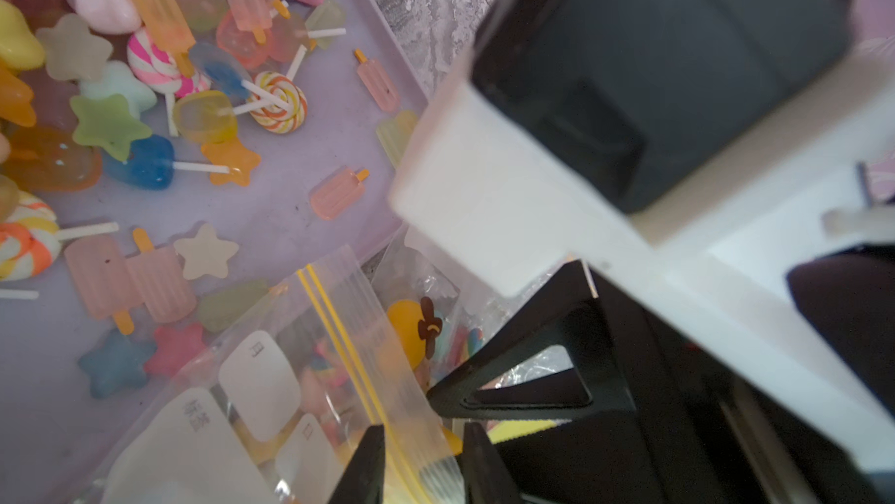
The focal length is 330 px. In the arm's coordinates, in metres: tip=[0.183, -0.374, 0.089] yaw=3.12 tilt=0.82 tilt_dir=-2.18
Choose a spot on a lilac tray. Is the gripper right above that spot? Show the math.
Lilac tray: at (37, 433)
Spot straight below the gripper: (396, 421)
Error right in the image ≈ -0.102 m
Error up in the image ≈ -0.003 m
Image right, in the arm's axes = (cos(yaw), sin(yaw)) = (cos(3.12), sin(3.12)) = (-1.000, 0.022)
Image up, in the arm's axes = (-sin(yaw), cos(yaw)) = (-0.022, -1.000)
Move = error right * image right + error up * image up = -0.102 * (-1.000, 0.022) + (-0.003) * (-0.022, -1.000) = (0.102, 0.001) m
Target = tip + move = (0.183, -0.374) + (0.102, 0.001) = (0.285, -0.373) m
Distance to move = sqrt(0.102^2 + 0.001^2) = 0.102 m
Lined up (within 0.02 m)? 0.102 >= 0.02, so no
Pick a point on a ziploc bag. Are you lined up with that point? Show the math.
Ziploc bag: at (224, 474)
Spot straight below the gripper: (396, 421)
Error right in the image ≈ -0.049 m
Error up in the image ≈ -0.007 m
Image right, in the arm's axes = (cos(yaw), sin(yaw)) = (cos(3.12), sin(3.12)) = (-1.000, 0.022)
Image up, in the arm's axes = (-sin(yaw), cos(yaw)) = (-0.022, -1.000)
Move = error right * image right + error up * image up = -0.049 * (-1.000, 0.022) + (-0.007) * (-0.022, -1.000) = (0.049, 0.006) m
Target = tip + move = (0.183, -0.374) + (0.049, 0.006) = (0.232, -0.368) m
Distance to move = sqrt(0.049^2 + 0.006^2) = 0.049 m
Lined up (within 0.02 m)? 0.049 >= 0.02, so no
